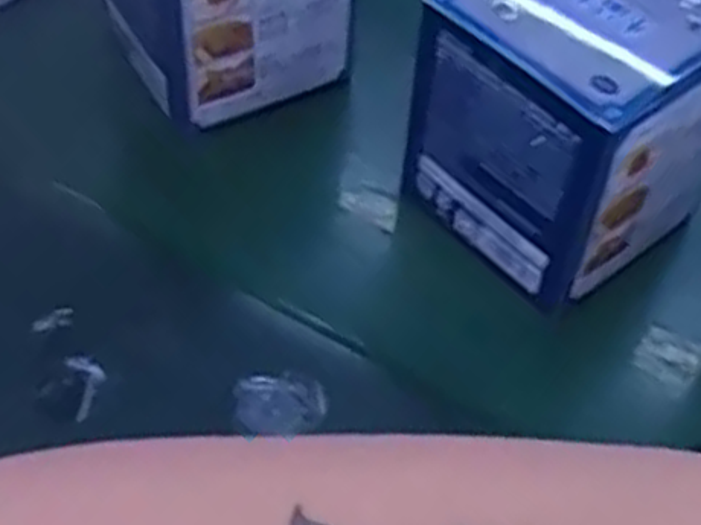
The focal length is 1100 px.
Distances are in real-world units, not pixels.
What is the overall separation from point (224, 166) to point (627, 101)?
19.6 centimetres

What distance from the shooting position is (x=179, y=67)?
1.357 ft

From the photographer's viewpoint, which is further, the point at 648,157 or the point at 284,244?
the point at 284,244

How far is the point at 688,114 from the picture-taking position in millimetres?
352

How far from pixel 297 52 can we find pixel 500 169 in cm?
11.2

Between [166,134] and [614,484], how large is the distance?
287mm

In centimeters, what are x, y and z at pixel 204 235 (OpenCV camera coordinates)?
(-6.6, -1.3, 49.5)

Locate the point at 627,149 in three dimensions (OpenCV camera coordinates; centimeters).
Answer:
(8.4, -3.5, 33.9)

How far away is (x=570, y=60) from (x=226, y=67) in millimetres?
146

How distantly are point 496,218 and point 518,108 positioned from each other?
50mm

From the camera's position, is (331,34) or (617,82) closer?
(617,82)

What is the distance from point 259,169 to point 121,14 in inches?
3.49

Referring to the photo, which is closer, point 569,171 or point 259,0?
point 569,171

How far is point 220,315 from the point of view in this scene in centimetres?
52.6

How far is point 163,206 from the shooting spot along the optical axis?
478 millimetres

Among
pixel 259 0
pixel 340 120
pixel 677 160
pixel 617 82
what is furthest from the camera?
pixel 340 120

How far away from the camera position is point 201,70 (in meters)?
0.420

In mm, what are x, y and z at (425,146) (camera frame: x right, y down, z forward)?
(27, -42, 402)

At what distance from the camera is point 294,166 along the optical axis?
1.594 feet

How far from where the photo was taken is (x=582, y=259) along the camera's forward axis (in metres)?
0.373

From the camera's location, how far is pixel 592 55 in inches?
13.21

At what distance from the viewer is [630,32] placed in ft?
1.139

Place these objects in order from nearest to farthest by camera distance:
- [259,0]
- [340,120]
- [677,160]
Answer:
[677,160] < [259,0] < [340,120]
